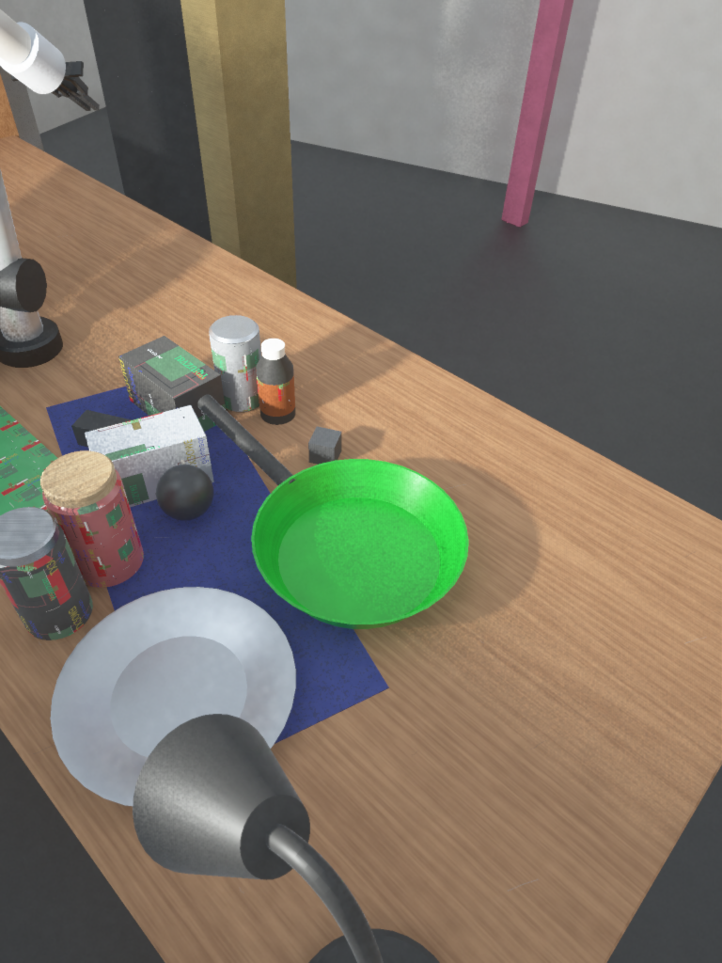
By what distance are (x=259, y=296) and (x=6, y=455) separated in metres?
0.515

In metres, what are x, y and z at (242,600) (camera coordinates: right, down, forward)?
(-0.125, 0.125, 0.721)

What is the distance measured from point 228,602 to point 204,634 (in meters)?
0.040

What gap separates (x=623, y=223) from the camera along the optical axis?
3111 mm

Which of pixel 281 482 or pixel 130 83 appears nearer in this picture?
pixel 281 482

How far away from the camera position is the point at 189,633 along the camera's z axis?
2.334ft

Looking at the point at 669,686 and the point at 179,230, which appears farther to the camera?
the point at 179,230

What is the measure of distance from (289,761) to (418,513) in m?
0.329

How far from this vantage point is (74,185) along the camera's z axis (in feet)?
4.968

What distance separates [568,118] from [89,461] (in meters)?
3.137

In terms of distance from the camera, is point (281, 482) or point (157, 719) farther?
point (281, 482)

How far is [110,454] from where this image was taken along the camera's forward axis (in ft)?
2.591

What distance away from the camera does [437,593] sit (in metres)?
0.724

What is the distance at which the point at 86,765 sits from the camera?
1.967 ft

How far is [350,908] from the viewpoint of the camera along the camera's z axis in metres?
0.319

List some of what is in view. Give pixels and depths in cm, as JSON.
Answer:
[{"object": "cube", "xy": [324, 446], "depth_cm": 88.0}, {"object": "box", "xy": [152, 449], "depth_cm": 79.8}]

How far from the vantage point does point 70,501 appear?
657mm

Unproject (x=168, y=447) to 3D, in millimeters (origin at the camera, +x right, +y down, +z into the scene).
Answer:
(-225, -40, 805)
